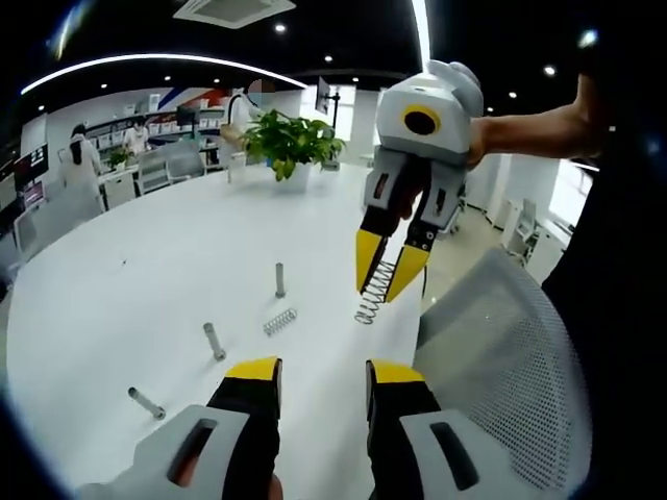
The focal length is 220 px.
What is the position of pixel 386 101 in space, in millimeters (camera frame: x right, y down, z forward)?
(41, -111, 122)

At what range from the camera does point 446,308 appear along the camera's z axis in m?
0.299

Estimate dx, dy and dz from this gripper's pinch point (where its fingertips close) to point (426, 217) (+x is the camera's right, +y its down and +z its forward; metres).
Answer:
(0.072, -0.091, 0.040)

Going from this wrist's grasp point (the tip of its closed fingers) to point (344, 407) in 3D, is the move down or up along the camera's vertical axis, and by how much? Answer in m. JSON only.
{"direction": "down", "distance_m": 0.100}

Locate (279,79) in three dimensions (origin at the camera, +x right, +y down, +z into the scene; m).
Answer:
(-1.316, -4.933, 4.444)

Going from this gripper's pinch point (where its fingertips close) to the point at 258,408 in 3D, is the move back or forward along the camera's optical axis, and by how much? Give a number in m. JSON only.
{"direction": "back", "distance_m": 0.053}

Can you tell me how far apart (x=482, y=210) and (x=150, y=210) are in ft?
19.326

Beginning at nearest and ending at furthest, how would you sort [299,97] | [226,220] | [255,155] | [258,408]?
[258,408], [226,220], [255,155], [299,97]

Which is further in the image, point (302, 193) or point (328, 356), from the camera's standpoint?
point (302, 193)

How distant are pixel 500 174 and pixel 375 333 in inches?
204.77

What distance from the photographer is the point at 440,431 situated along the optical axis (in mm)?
47

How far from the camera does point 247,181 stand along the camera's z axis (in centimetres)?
97.5

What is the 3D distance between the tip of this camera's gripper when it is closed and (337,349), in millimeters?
162

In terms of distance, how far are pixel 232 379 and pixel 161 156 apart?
3.193 m

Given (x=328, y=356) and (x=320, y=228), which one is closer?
(x=328, y=356)

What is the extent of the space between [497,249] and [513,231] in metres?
3.251

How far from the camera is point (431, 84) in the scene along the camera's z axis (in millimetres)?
106

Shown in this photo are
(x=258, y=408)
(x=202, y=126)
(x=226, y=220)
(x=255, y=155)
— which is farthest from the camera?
(x=202, y=126)

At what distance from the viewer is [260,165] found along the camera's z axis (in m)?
1.432

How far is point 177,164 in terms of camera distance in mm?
1704

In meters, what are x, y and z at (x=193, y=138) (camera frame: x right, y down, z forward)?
(-2.576, -2.333, 3.174)

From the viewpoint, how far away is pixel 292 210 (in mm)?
670

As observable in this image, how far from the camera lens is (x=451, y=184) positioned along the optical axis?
6.00 inches

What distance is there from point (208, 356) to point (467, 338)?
1.117ft

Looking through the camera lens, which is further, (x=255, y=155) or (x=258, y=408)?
(x=255, y=155)

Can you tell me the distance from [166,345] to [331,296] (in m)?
0.266

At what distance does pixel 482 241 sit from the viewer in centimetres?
285.4
